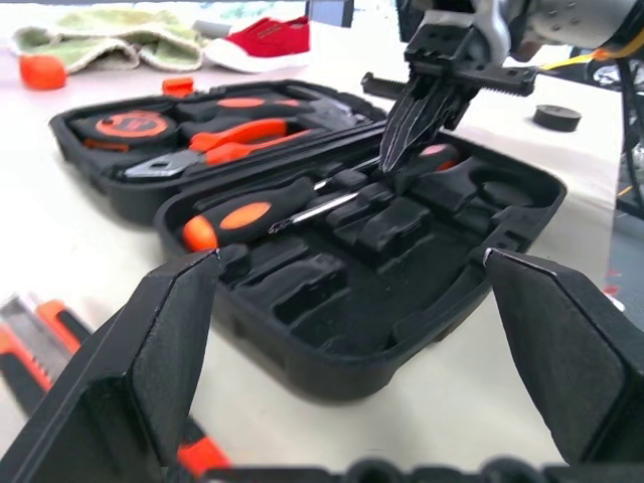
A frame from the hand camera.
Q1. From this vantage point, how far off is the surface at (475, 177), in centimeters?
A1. 27.8 cm

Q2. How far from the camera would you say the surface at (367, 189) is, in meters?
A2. 0.235 m

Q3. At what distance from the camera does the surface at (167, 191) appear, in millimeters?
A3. 206 mm

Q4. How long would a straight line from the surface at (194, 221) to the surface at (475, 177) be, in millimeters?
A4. 193 mm

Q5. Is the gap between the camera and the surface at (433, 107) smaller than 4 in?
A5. no

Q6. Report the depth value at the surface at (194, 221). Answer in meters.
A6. 0.192 m

